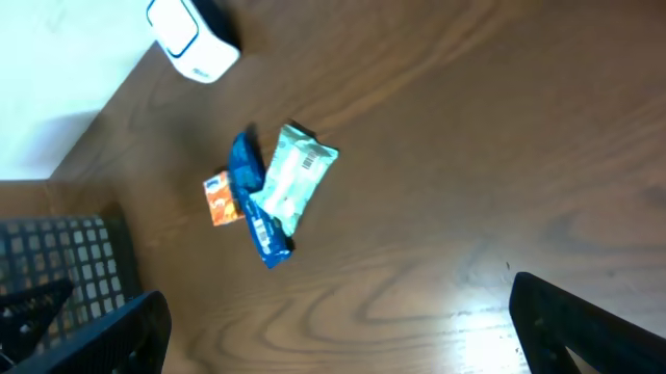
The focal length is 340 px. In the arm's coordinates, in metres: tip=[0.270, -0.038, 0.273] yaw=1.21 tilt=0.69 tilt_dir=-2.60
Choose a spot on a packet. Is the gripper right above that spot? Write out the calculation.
Packet: at (304, 159)
Where the gripper would land: (488, 216)
Gap right in the image ≈ -0.205 m
Gap up in the image ≈ 0.059 m
Image right, in the arm's axes = (cos(yaw), sin(yaw)) = (cos(1.21), sin(1.21)) = (0.353, 0.936)
Image up, in the arm's axes = (-sin(yaw), cos(yaw)) = (-0.936, 0.353)
Move = gap right * image right + gap up * image up = -0.205 * (0.353, 0.936) + 0.059 * (-0.936, 0.353) = (-0.128, -0.171) m
New position = tip + move = (0.270, -0.038) + (-0.128, -0.171) = (0.142, -0.209) m
Length of the move = sqrt((-0.128)^2 + (-0.171)^2) = 0.214 m
Lined up (within 0.02 m)? 0.214 >= 0.02, so no
